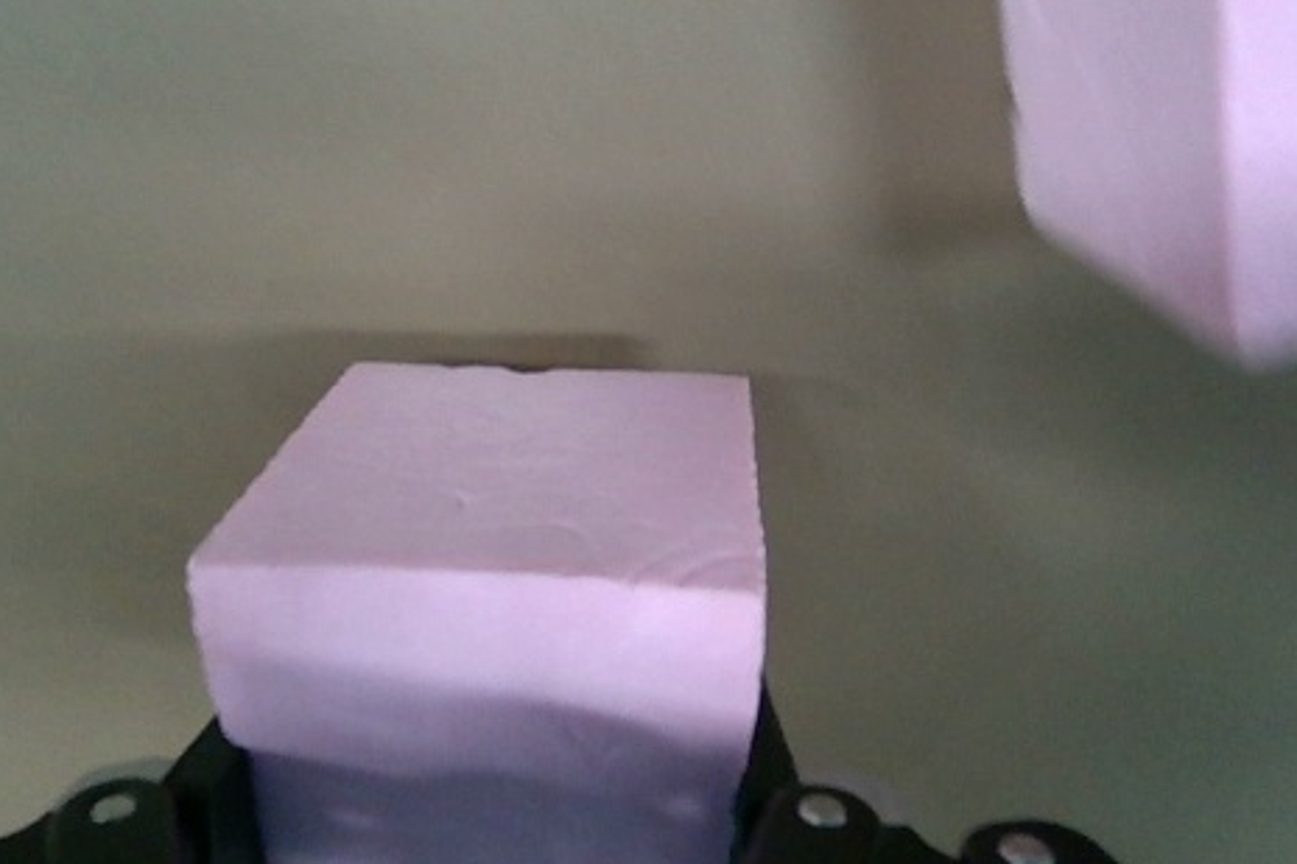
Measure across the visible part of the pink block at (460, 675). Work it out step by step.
Actual size ≈ 6.2 cm
Opposite edges: (204, 667), (757, 686)
Size in pixels = √((757 − 204)² + (686 − 667)²) = 553 px
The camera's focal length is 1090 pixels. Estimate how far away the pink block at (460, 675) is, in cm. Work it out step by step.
Depth = focal length × actual size ÷ size in pixels = 1090 × 6.2 ÷ 553 = 12.2 cm
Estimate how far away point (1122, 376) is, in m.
0.193
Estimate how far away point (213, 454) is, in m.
0.200
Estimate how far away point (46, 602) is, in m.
0.212
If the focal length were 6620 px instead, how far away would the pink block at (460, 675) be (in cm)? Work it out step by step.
Depth = focal length × actual size ÷ size in pixels = 6620 × 6.2 ÷ 553 = 74.2 cm
